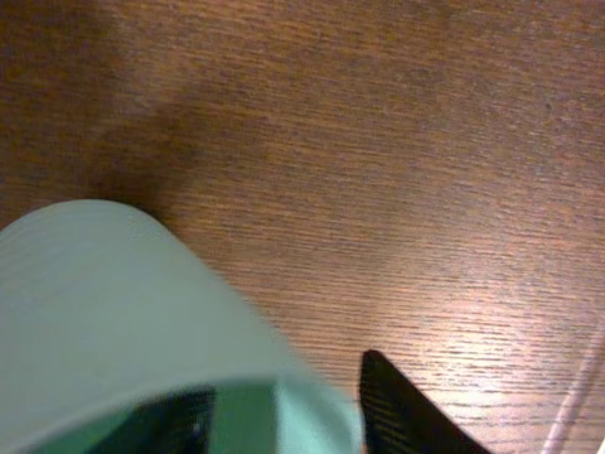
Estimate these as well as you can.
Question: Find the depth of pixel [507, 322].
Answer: roughly 150 mm

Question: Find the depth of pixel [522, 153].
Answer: roughly 131 mm

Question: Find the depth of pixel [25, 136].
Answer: roughly 121 mm

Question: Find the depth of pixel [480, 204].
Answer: roughly 136 mm

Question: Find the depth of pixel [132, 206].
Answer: roughly 130 mm

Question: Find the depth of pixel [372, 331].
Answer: roughly 149 mm

